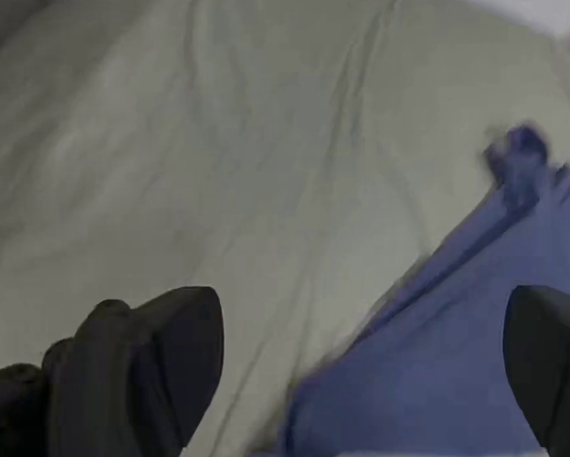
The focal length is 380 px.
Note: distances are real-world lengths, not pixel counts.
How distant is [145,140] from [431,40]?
1.952ft

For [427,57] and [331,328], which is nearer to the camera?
[331,328]

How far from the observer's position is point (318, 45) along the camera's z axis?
0.57 metres

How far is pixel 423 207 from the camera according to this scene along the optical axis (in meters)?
0.43

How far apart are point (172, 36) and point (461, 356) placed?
22.65 inches

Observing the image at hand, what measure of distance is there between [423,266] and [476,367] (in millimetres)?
121

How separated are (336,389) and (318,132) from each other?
0.30 meters

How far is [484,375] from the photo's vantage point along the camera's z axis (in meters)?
0.33

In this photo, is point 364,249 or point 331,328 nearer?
point 331,328

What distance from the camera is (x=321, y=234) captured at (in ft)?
1.28

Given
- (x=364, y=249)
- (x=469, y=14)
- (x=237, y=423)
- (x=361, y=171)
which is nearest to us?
(x=237, y=423)

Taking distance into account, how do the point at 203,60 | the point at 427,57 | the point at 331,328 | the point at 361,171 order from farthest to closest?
the point at 427,57, the point at 203,60, the point at 361,171, the point at 331,328

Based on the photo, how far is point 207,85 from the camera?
18.67 inches

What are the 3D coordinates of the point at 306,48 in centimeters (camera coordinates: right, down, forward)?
(2.8, -28.8, 55.9)

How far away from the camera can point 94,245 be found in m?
0.34

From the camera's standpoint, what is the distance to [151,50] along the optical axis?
497mm

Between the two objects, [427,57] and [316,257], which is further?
[427,57]

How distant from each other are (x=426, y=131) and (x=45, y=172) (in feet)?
1.63

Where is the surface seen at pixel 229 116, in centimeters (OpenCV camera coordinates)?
(-7.2, -13.5, 45.4)

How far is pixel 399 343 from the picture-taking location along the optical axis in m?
0.34

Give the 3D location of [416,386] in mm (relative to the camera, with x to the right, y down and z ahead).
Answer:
(110, 150, 317)

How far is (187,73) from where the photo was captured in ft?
1.58

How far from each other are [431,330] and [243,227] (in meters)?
0.21
